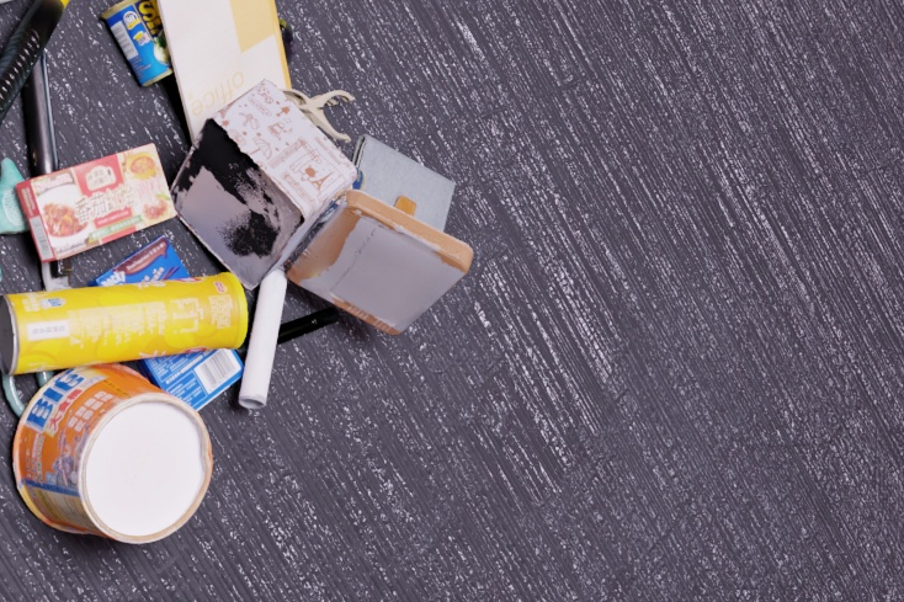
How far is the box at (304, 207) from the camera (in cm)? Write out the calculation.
Edge pixels: (195, 142), (453, 285)
Actual span parallel to the image plane ≈ 27.6 cm
Span in the image = √((453 − 195)² + (285 − 142)²) = 295 px
Focal length ≈ 1130 px
Depth = focal length × actual span / span in the image = 1130 × 27.6 / 295 = 105.7 cm
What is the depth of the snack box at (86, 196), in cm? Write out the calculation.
Edge pixels: (28, 225), (166, 181)
Actual span parallel to the image plane ≈ 13.3 cm
Span in the image = √((166 − 28)² + (225 − 181)²) = 145 px
Depth = focal length × actual span / span in the image = 1130 × 13.3 / 145 = 103.6 cm
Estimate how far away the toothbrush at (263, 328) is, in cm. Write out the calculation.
Edge pixels: (277, 265), (250, 409)
Actual span parallel to the image plane ≈ 14.6 cm
Span in the image = √((277 − 250)² + (409 − 265)²) = 147 px
Depth = focal length × actual span / span in the image = 1130 × 14.6 / 147 = 112.2 cm
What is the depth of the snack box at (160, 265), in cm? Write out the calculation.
Edge pixels: (128, 257), (210, 403)
Actual span parallel to the image plane ≈ 15.9 cm
Span in the image = √((210 − 128)² + (403 − 257)²) = 167 px
Depth = focal length × actual span / span in the image = 1130 × 15.9 / 167 = 107.6 cm
